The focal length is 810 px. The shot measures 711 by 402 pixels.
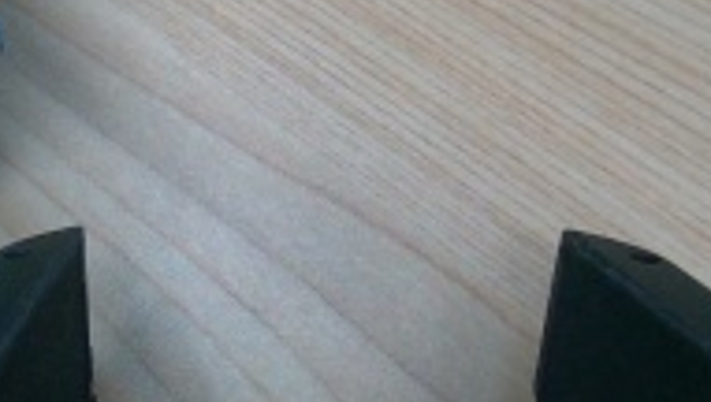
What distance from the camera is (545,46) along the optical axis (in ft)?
0.476

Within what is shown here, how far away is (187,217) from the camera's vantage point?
0.118m

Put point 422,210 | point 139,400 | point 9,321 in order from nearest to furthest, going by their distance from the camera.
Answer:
1. point 9,321
2. point 139,400
3. point 422,210

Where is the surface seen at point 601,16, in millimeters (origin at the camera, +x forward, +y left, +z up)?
(150, -42, 32)

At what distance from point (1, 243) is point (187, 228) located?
2.7cm

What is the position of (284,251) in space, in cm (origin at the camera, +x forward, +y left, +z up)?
(11.6, 1.0, -0.7)

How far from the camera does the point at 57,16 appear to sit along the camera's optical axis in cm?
13.7

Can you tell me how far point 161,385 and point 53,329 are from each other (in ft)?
0.101

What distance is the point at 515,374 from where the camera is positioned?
11.0 cm

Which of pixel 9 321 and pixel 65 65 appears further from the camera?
pixel 65 65

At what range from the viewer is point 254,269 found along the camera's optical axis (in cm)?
11.4

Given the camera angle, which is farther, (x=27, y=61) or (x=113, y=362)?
(x=27, y=61)

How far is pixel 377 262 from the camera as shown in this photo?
0.384 feet

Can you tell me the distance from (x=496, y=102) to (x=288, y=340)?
5.4 centimetres

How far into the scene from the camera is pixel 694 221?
0.128 meters

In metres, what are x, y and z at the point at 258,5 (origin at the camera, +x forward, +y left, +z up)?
(0.143, 0.017, 0.034)

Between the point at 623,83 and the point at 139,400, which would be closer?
the point at 139,400

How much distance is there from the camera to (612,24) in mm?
150

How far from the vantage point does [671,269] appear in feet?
0.275

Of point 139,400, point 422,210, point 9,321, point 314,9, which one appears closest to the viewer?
point 9,321

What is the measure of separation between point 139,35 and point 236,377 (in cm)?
6.4

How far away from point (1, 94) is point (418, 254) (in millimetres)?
71

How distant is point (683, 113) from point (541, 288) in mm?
43
